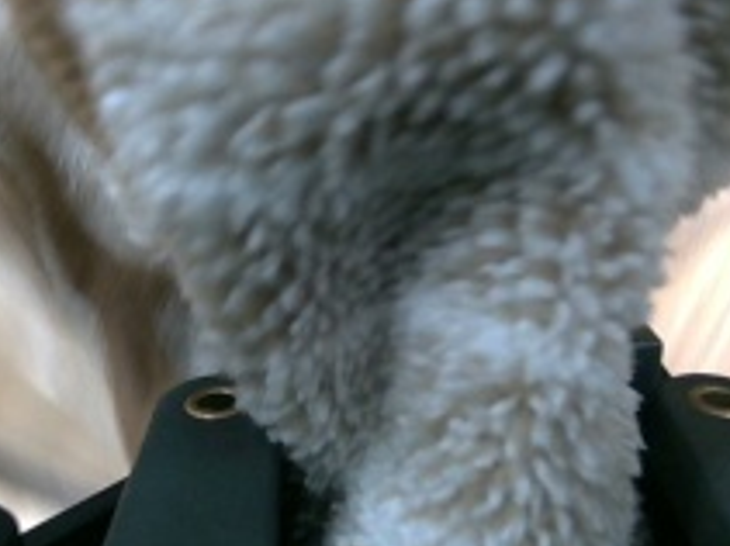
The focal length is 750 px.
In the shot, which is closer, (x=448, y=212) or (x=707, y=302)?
(x=448, y=212)

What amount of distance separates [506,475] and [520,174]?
0.080ft

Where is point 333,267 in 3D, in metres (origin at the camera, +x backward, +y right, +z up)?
(-0.064, -0.003, 0.000)

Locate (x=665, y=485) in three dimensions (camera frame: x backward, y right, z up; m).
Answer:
(-0.071, 0.029, -0.021)

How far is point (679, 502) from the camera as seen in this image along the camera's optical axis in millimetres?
67

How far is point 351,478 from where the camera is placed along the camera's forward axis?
7.0cm

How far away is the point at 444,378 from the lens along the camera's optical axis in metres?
0.064

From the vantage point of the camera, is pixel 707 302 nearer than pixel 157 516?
No

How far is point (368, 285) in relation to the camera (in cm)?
6.5

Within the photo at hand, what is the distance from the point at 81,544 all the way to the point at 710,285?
0.393 feet

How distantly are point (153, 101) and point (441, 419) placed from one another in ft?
0.114

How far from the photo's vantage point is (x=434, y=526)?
6.2 cm

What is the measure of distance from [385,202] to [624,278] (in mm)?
21

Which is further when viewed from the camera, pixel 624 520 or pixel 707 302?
pixel 707 302

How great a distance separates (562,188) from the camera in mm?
60

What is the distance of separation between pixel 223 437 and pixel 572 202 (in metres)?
0.040

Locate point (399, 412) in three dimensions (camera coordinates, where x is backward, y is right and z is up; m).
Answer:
(-0.067, 0.003, -0.013)

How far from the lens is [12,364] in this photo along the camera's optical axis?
136mm

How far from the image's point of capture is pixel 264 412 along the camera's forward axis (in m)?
0.072

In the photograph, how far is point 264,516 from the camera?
62 mm

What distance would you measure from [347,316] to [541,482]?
2.1 centimetres
